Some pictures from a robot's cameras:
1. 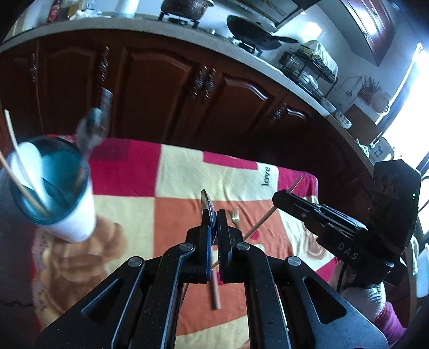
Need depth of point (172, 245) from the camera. 0.271 m
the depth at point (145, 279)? 0.062 m
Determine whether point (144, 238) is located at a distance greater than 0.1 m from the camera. Yes
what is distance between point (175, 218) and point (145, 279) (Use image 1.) 0.250 m
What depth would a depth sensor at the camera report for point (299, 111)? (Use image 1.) 0.798 m
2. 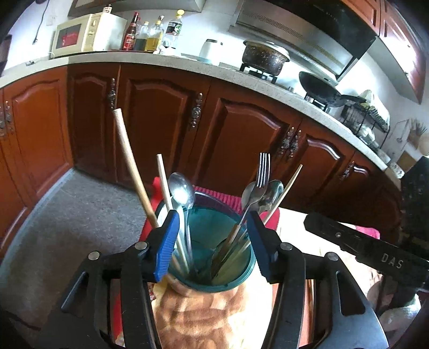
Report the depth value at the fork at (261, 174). 0.199 m
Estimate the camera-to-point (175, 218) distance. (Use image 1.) 0.307 m
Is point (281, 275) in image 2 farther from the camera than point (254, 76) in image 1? No
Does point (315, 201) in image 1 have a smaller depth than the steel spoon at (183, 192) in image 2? No
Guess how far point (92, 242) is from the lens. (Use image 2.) 0.627 m
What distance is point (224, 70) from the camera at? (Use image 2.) 0.505 m
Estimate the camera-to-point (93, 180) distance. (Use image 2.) 0.907 m
